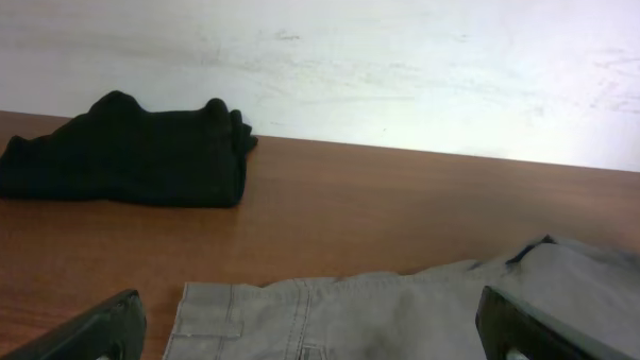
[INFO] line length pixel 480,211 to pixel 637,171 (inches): 17.7
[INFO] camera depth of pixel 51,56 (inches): 22.1
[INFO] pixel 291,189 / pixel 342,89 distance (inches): 8.5
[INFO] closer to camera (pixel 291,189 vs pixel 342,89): pixel 291,189
